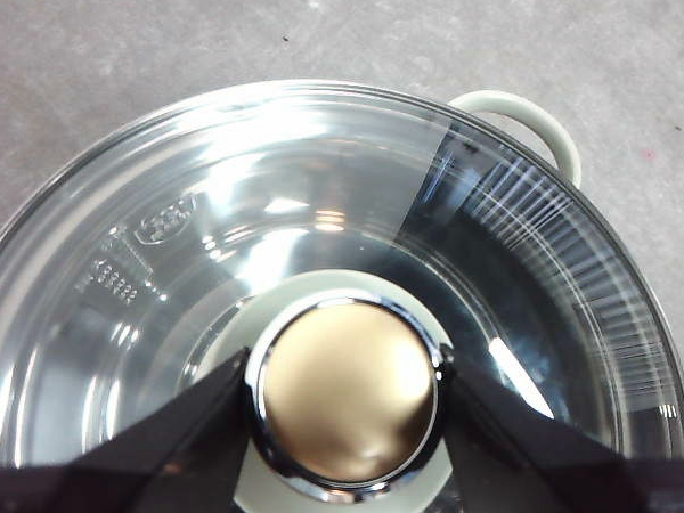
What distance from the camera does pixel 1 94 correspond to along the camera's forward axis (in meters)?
0.345

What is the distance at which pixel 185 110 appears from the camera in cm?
19.3

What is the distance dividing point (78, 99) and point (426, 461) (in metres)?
0.336

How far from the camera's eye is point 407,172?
22.0cm

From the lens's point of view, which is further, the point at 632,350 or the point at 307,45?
the point at 307,45

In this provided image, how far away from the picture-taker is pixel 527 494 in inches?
3.33

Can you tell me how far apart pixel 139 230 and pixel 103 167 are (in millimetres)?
28

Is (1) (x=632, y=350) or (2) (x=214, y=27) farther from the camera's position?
(2) (x=214, y=27)

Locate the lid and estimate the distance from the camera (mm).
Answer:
[201, 213], 213 mm

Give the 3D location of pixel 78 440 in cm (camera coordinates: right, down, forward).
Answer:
(-9.9, 6.9, 19.5)

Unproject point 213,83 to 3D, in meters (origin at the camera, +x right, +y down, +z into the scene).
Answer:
(-0.087, -0.118, 0.355)

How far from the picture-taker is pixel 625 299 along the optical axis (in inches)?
7.62

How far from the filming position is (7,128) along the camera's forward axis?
33.7cm

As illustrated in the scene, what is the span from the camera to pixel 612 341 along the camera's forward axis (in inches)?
7.75

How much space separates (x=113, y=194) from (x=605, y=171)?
32.4 cm

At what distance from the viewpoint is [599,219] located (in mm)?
198

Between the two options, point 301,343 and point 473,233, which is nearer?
point 301,343

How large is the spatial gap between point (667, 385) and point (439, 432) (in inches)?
4.59
